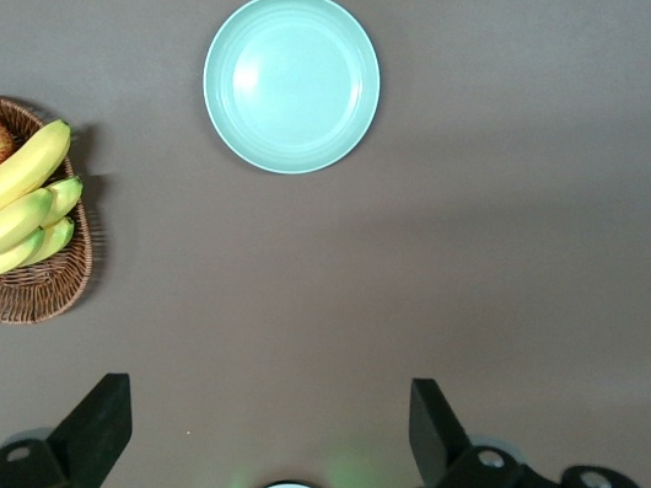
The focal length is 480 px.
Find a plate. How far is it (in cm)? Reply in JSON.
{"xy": [290, 65], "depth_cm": 55.1}
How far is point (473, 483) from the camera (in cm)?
9.6
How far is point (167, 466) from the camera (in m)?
0.688
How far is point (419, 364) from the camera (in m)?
0.655
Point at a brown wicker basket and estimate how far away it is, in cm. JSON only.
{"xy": [31, 294], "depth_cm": 59.8}
